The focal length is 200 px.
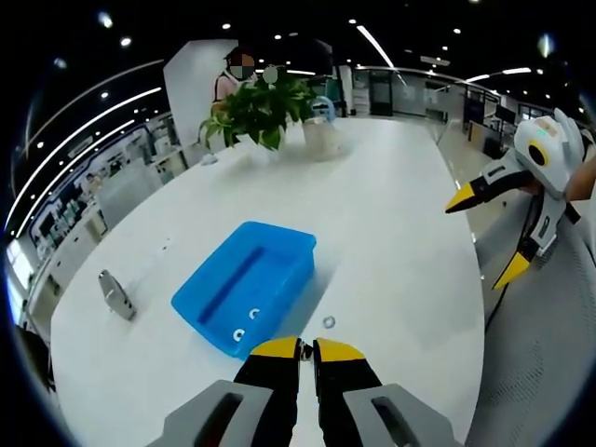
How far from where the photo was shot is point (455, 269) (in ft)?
0.751

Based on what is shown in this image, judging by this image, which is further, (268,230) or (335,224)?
(335,224)

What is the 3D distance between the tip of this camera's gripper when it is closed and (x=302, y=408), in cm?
10.8

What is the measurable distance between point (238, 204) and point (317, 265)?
0.901ft

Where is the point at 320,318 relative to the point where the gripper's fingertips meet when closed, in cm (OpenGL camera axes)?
(1.1, -3.2, -10.1)

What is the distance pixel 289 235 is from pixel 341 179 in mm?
279

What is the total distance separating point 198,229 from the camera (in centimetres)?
39.4

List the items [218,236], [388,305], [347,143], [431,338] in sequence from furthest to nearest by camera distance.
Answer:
[347,143]
[218,236]
[388,305]
[431,338]

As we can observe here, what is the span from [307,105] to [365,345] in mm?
628

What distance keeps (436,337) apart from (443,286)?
7.6cm

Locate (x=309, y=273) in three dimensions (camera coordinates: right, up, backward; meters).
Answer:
(0.002, -0.042, -0.255)

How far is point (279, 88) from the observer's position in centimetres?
44.7

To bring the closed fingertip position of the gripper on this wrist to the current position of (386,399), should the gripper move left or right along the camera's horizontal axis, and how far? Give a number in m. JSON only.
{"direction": "right", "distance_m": 0.023}

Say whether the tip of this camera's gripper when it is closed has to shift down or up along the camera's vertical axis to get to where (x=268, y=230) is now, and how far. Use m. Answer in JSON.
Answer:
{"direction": "up", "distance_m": 0.074}

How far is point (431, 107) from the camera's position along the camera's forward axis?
4.119 metres

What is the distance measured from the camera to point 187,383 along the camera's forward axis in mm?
158

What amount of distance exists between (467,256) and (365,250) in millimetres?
178

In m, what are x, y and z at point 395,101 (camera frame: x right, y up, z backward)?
(2.647, 4.258, -4.454)

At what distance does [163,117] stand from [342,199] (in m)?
5.081

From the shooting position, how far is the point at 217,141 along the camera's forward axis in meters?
2.250

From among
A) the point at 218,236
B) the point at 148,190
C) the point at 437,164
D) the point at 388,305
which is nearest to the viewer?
the point at 388,305

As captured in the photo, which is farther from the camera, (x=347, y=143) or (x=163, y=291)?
(x=347, y=143)

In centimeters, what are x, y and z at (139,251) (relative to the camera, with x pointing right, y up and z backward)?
(-44.0, -2.7, -37.0)

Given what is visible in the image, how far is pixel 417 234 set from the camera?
29.4cm

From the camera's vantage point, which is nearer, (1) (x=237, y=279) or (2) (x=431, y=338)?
(2) (x=431, y=338)

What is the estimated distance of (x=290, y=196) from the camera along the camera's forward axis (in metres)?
0.435

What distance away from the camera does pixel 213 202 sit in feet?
1.577
